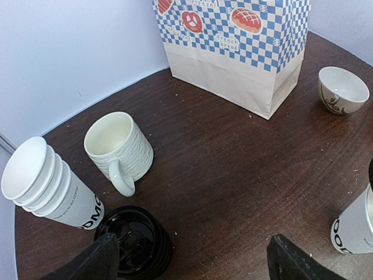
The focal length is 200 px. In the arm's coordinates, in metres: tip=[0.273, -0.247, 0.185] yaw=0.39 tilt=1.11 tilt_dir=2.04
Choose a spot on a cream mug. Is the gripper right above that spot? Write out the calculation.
Cream mug: pixel (119, 149)
Going straight down, the gripper lands at: (213, 266)
Offset right in the image ~ -0.122 m
Offset up in the image ~ 0.145 m
Image right, in the arm's axes = (cos(yaw), sin(yaw)) = (cos(0.39), sin(0.39)) = (0.925, 0.380)
Image up, in the arm's axes = (-sin(yaw), cos(yaw)) = (-0.380, 0.925)
Move = offset right * image right + offset up * image up = -0.122 * (0.925, 0.380) + 0.145 * (-0.380, 0.925) = (-0.168, 0.088) m
Goal = tip + move = (0.273, -0.247) + (-0.168, 0.088) = (0.105, -0.159) m
Length of the move = sqrt((-0.168)**2 + 0.088**2) = 0.190 m
Lined up (within 0.02 m)? 0.190 >= 0.02, so no
